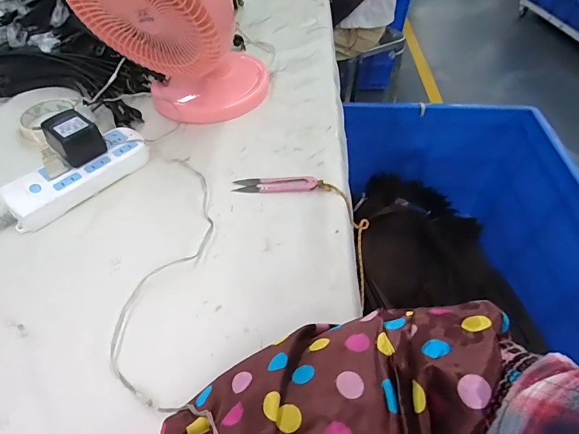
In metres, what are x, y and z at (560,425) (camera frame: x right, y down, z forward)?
(0.125, 0.098, 0.189)

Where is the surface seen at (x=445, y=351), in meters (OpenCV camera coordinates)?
(0.093, 0.081, 0.238)

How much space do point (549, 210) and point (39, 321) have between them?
1.127m

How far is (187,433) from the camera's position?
24.0cm

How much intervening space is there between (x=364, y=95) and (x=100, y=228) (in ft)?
5.988

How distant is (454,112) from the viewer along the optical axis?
1.119 meters

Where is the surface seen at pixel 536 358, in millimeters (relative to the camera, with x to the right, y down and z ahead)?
(147, 85, 243)

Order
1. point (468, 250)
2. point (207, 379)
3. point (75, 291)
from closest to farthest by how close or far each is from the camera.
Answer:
point (207, 379) < point (75, 291) < point (468, 250)

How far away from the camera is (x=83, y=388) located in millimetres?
303

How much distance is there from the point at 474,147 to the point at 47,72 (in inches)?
44.07

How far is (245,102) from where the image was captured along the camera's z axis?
59.4 cm

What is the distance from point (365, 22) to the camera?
129.0cm

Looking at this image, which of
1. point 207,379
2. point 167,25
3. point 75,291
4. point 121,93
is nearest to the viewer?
point 207,379

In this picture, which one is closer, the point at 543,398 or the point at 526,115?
the point at 543,398

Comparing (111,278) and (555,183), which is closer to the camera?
(111,278)

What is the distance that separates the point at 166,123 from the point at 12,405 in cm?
41.1

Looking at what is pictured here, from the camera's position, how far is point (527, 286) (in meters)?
1.040

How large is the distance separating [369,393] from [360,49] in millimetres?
1311

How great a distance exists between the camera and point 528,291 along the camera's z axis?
1030 millimetres

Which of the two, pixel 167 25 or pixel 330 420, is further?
pixel 167 25

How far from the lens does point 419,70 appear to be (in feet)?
7.503

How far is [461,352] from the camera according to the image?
236mm

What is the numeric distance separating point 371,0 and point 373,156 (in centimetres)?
50.6
